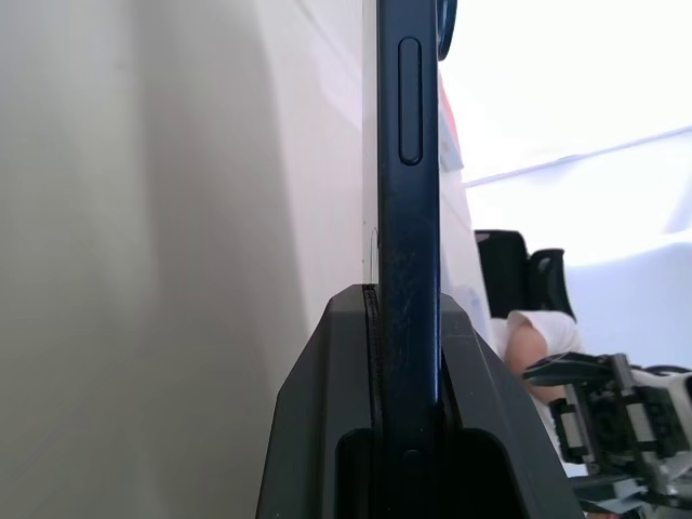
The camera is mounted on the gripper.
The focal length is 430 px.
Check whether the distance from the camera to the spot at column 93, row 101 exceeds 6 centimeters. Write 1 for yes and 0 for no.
1
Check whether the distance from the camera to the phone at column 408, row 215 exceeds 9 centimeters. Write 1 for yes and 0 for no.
0
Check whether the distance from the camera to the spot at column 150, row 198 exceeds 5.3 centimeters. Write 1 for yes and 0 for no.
1
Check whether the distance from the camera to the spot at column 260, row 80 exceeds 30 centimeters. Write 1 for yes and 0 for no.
0
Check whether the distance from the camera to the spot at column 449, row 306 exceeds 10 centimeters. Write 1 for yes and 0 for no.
0
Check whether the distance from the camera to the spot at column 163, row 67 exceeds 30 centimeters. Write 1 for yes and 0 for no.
0
